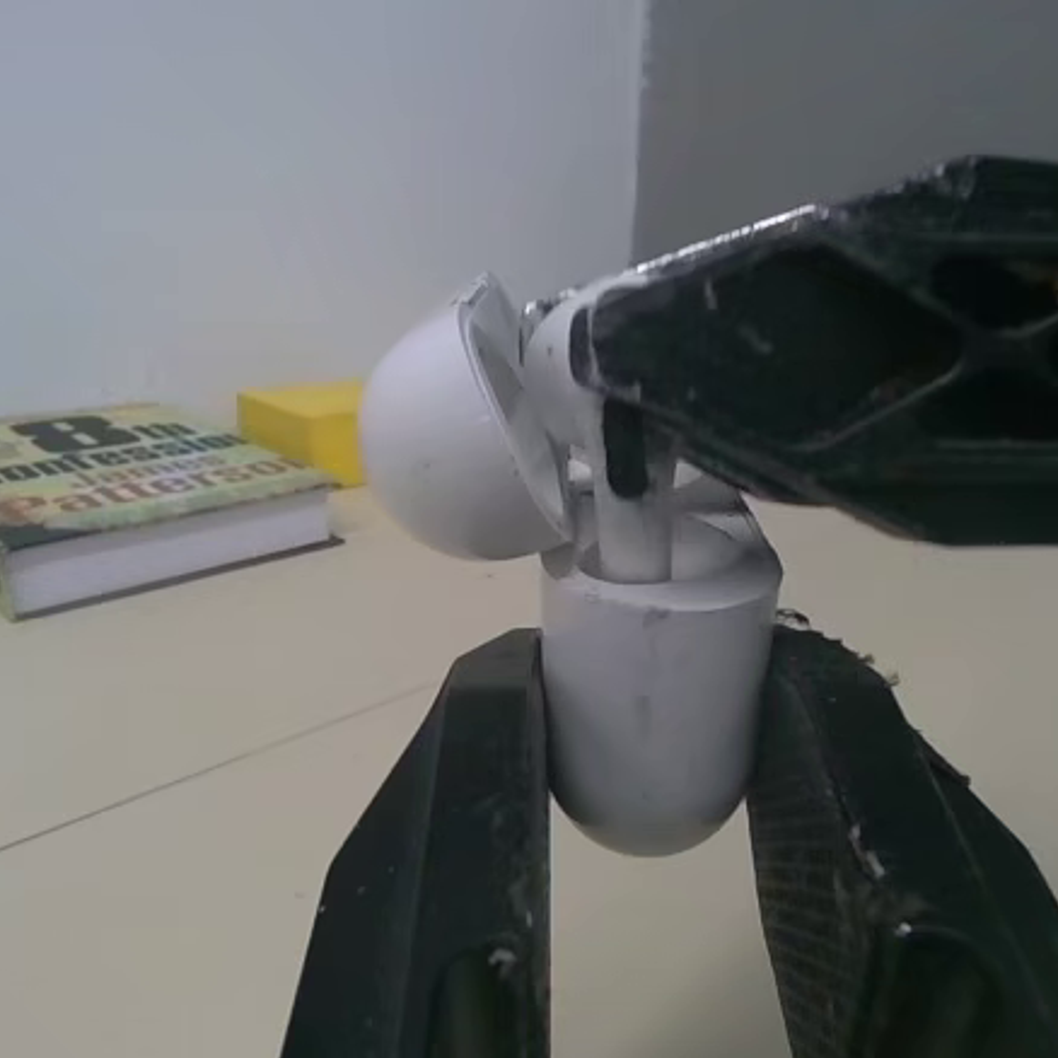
Quick check: width of the lid @ 448,438? I need it in cm. Use a full sentence.
Measured across, the lid @ 448,438 comes to 1.4 cm.
How long would a straight line from the white earbud case @ 653,699 to the lid @ 448,438 be? I need it in cm. Reply in plain English.
Straight-line distance, the white earbud case @ 653,699 to the lid @ 448,438: 2.6 cm.
